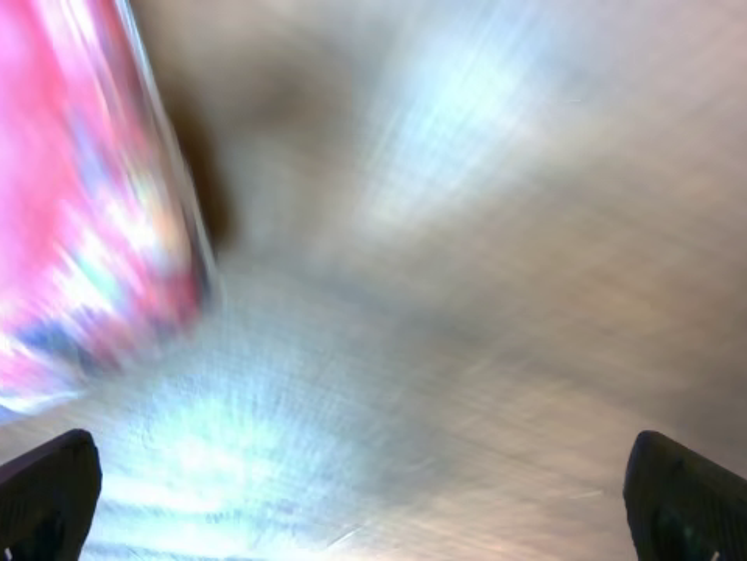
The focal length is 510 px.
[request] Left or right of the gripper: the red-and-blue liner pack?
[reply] Left.
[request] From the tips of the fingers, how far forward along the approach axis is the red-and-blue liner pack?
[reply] 0.018 m.
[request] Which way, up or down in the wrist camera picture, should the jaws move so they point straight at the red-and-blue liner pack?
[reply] Up.
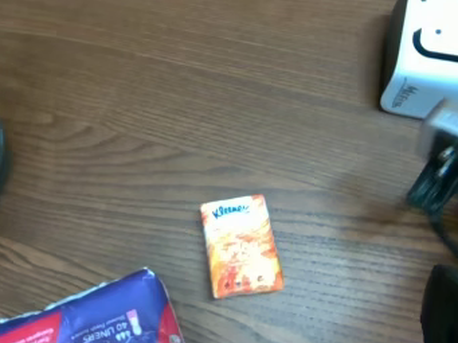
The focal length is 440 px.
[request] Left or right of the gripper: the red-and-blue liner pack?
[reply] Left.
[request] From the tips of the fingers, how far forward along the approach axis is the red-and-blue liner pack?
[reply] 0.133 m.
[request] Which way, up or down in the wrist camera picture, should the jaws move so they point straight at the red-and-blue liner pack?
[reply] Down.
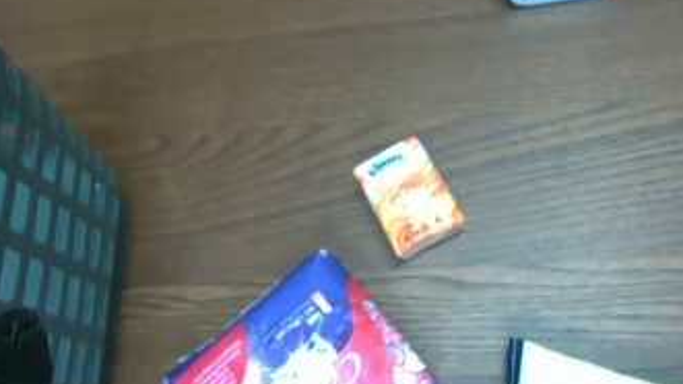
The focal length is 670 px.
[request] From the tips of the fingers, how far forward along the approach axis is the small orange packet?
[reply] 0.337 m.
